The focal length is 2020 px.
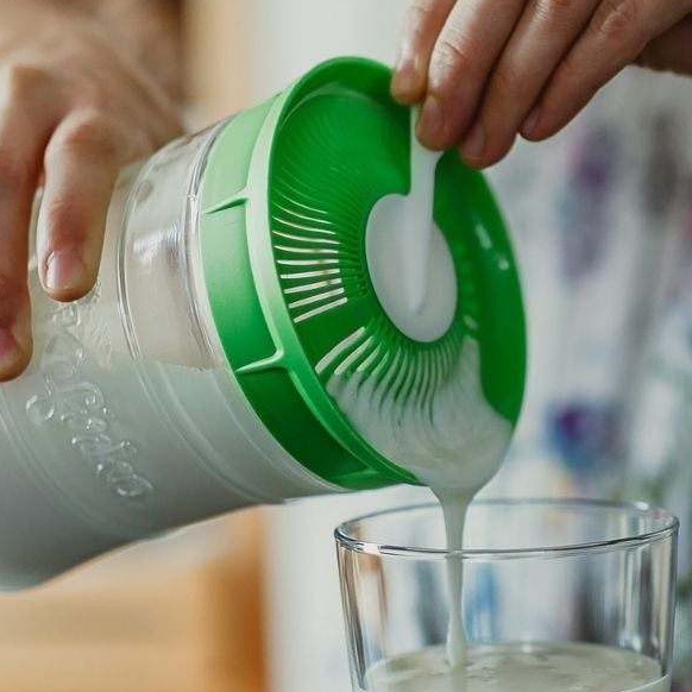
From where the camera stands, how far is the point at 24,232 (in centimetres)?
75

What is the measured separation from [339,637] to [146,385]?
719 millimetres

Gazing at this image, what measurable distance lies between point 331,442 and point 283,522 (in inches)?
58.8

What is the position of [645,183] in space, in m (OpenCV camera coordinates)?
(0.17, -0.09, 1.16)

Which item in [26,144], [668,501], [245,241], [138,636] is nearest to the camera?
[245,241]

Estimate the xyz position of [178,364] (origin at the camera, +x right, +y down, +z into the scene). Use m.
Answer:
(-0.06, 0.01, 0.68)

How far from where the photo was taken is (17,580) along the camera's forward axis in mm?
796

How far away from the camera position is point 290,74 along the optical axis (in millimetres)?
2124

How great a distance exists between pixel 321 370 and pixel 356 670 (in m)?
0.14

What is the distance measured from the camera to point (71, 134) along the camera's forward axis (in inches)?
29.7

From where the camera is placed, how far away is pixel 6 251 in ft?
2.40

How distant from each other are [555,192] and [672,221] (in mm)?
71

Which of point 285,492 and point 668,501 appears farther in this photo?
point 668,501

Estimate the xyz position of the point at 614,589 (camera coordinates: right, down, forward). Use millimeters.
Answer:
(94, 85, 706)

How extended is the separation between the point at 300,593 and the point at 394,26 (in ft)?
2.03

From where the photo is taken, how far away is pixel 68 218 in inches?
28.2

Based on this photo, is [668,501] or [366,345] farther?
[668,501]

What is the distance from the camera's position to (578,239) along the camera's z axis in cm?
117

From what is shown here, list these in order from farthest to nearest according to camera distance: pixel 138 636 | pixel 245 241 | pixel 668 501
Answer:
pixel 138 636 > pixel 668 501 > pixel 245 241

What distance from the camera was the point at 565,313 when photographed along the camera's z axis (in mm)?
1174

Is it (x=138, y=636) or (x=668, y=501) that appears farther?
(x=138, y=636)

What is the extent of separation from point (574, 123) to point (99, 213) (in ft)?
1.65

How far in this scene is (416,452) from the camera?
27.5 inches
